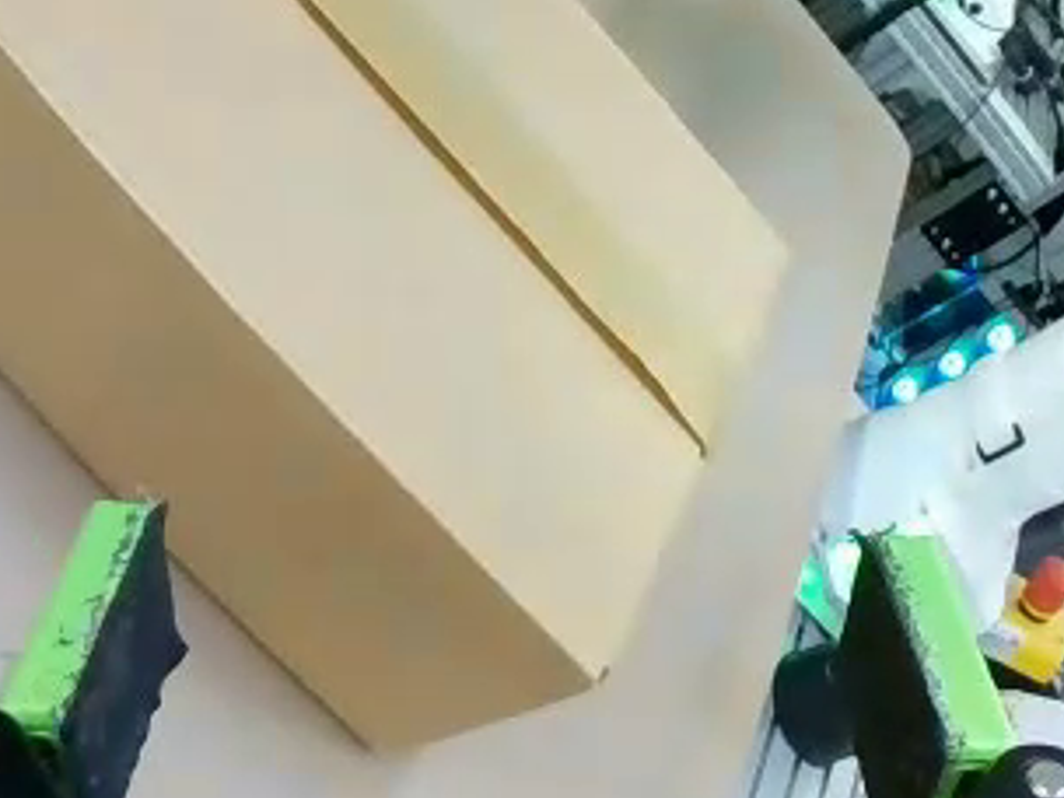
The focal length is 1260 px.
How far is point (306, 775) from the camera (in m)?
0.340
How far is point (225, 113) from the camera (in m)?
0.341
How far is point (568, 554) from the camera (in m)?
0.331
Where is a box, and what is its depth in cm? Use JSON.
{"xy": [152, 176], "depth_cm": 31.2}
